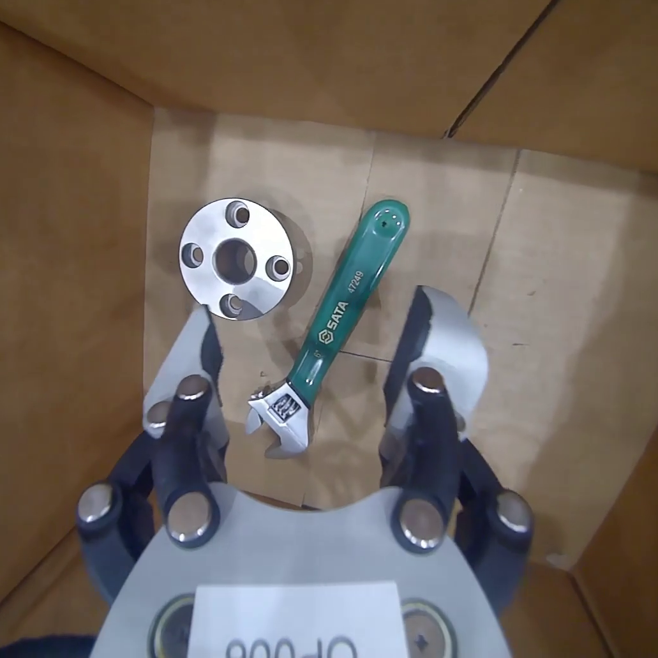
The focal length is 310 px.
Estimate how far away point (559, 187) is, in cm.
13.1
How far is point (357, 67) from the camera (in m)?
0.089
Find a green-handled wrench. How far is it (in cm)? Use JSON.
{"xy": [286, 404], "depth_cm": 16.8}
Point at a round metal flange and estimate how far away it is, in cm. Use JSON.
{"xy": [237, 263], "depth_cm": 15.0}
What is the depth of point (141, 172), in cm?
15.9
